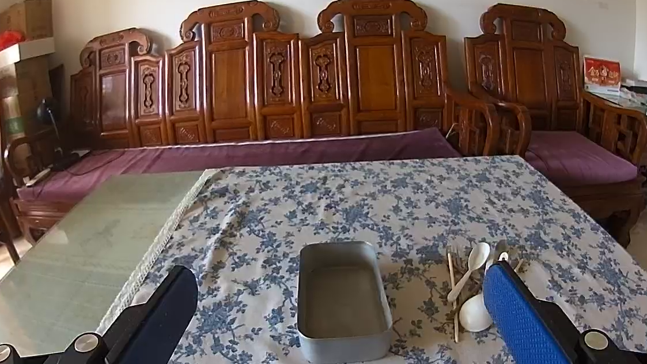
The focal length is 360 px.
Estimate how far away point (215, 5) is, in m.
1.586
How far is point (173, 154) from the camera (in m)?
1.532
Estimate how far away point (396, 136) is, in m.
1.606
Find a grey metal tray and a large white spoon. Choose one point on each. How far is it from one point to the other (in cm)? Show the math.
Grey metal tray: pixel (342, 307), depth ~ 51.4 cm
Large white spoon: pixel (480, 252), depth ~ 59.6 cm
Gap in the image plane ~ 25.7 cm
Depth gap = 59.6 - 51.4 = 8.2 cm
Total distance = sqrt(gap in the image plane**2 + depth gap**2) = sqrt(25.7**2 + 8.2**2) = 27.0 cm
